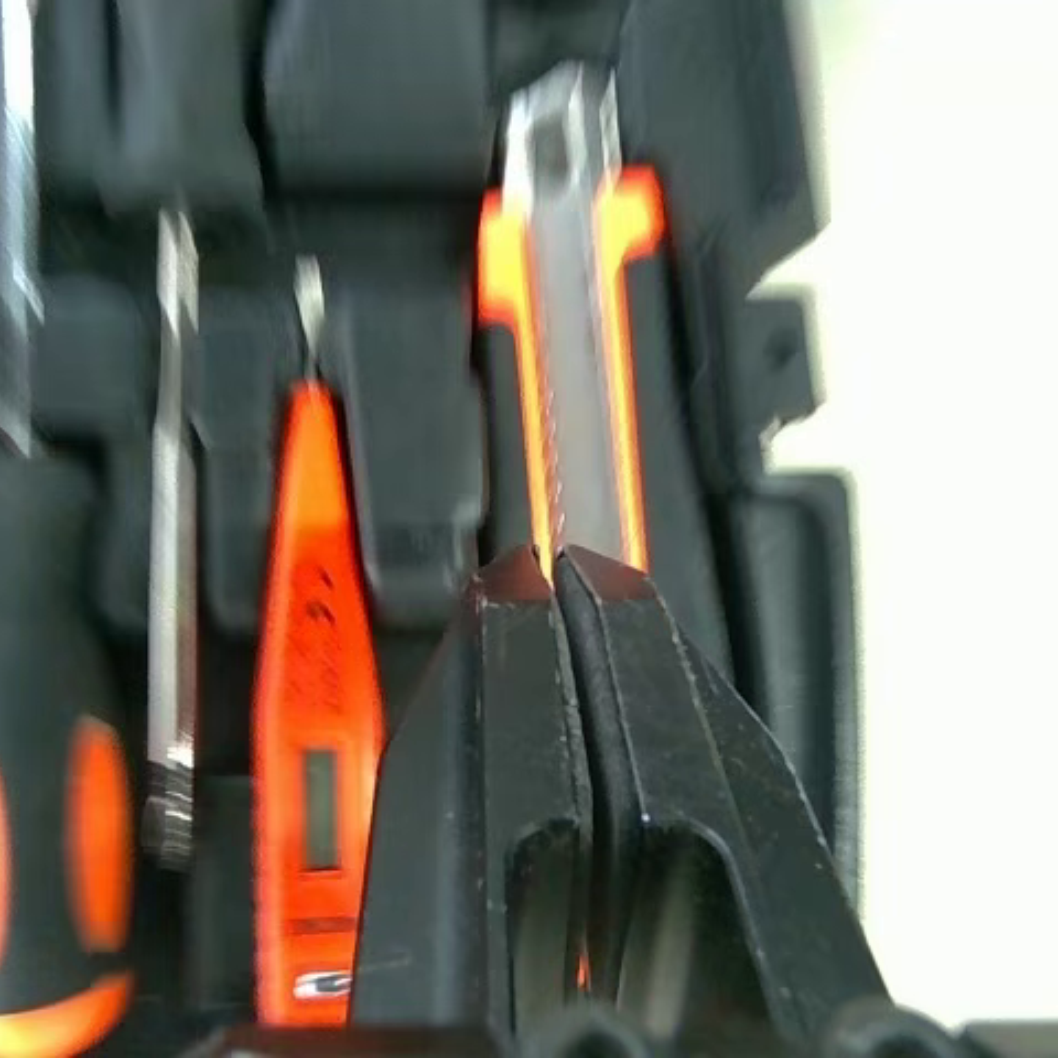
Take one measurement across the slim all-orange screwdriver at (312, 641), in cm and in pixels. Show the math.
True size ~ 1.5 cm
Edge pixels: (263, 641), (369, 641)
Size in pixels = 369 - 263 = 106 px
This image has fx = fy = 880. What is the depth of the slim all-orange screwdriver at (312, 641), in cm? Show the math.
Distance = focal length * true size / size in pixels = 880 * 1.5 / 106 = 12.5 cm
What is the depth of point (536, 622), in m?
0.073
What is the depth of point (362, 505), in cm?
12.2
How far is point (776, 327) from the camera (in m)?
0.129
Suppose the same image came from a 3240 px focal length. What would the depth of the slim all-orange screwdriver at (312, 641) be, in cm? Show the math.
Distance = focal length * true size / size in pixels = 3240 * 1.5 / 106 = 45.8 cm
